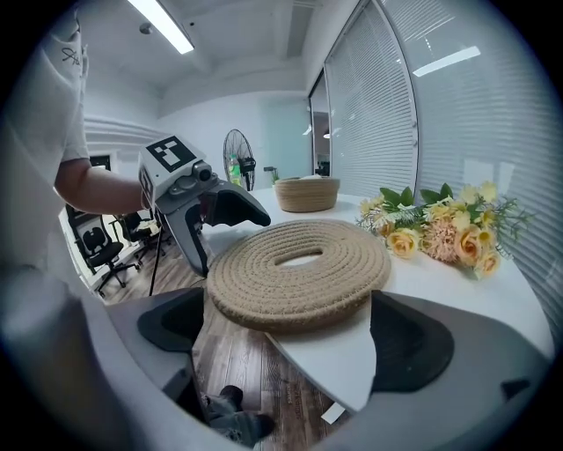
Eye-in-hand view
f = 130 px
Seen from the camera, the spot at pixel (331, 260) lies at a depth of 5 in.
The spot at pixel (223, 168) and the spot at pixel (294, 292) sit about 103 in from each other.
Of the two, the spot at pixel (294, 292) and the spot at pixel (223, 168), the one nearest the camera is the spot at pixel (294, 292).
